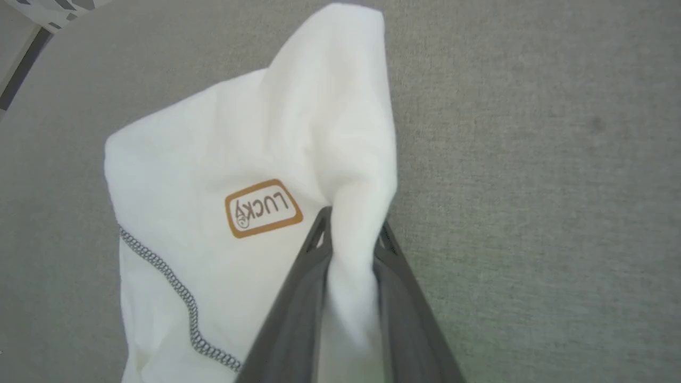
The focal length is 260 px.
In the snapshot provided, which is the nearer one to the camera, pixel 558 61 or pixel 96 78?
pixel 558 61

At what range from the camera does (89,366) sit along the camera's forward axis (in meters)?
0.159

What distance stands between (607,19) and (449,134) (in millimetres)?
108

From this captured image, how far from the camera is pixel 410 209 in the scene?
13.2 centimetres

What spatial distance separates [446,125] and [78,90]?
381 mm

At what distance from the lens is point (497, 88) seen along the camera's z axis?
0.470ft

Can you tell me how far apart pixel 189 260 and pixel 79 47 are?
388mm

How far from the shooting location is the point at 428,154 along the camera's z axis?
0.143 meters

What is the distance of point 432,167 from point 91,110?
32.0cm

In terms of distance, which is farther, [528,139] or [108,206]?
[108,206]

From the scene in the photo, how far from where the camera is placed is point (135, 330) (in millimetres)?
147

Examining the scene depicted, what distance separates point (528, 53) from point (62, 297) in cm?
35.4

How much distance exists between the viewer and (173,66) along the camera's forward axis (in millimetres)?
215

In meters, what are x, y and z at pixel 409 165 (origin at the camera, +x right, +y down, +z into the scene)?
(0.038, -0.014, 0.141)

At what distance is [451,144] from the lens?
5.60 inches

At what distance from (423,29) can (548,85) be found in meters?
0.082

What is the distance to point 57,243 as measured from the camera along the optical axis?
0.201 m

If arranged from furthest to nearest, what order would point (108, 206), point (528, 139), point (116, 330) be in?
point (108, 206) → point (116, 330) → point (528, 139)

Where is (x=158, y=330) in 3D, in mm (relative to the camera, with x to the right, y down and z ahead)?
(-104, 80, 144)

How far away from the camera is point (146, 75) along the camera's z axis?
226mm

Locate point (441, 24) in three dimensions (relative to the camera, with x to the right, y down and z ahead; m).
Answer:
(0.065, -0.108, 0.165)

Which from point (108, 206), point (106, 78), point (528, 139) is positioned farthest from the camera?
point (106, 78)
